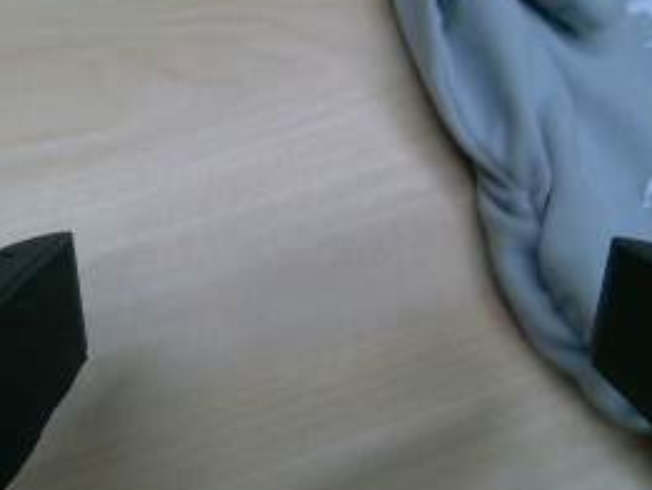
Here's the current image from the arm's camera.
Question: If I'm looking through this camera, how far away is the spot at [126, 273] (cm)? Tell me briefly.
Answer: The distance between the lens and the spot at [126, 273] is 11.2cm.

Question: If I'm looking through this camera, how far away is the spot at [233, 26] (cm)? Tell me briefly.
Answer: The distance between the lens and the spot at [233, 26] is 14.7cm.

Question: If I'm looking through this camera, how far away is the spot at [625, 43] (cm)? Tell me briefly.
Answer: The distance between the lens and the spot at [625, 43] is 16.3cm.

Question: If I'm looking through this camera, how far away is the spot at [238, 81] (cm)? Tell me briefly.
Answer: The distance between the lens and the spot at [238, 81] is 13.9cm.

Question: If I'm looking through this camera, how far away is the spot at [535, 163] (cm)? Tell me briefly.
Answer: The distance between the lens and the spot at [535, 163] is 12.2cm.

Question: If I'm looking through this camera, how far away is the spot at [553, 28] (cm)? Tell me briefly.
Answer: The distance between the lens and the spot at [553, 28] is 15.7cm.

